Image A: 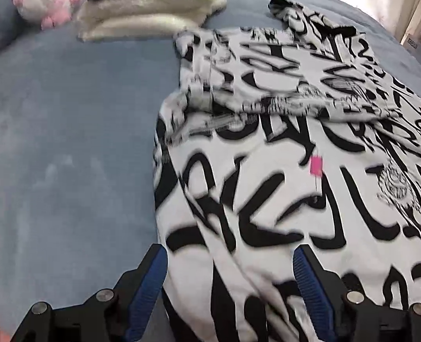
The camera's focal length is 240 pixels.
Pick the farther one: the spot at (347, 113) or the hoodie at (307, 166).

spot at (347, 113)

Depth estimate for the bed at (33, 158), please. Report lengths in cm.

22.5

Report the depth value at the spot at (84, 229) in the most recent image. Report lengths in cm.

18.5

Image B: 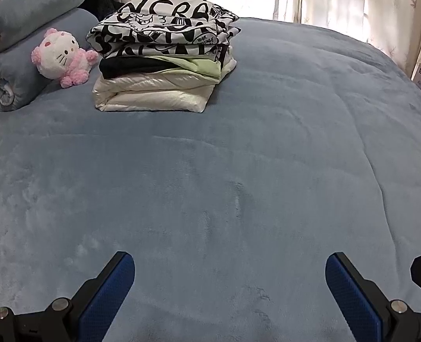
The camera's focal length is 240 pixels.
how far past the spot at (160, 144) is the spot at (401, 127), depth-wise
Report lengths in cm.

7.8

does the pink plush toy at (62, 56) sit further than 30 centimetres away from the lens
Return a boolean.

True

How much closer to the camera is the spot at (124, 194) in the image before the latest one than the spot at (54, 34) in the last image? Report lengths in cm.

35.2

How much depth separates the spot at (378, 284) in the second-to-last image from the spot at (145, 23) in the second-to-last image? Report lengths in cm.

26.0

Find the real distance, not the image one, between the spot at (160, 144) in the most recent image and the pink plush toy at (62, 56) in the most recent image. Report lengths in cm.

53.0

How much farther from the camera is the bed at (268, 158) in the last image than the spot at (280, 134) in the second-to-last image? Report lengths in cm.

8.6

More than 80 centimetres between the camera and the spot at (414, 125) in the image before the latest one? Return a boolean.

False

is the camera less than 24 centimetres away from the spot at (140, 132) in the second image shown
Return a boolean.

False

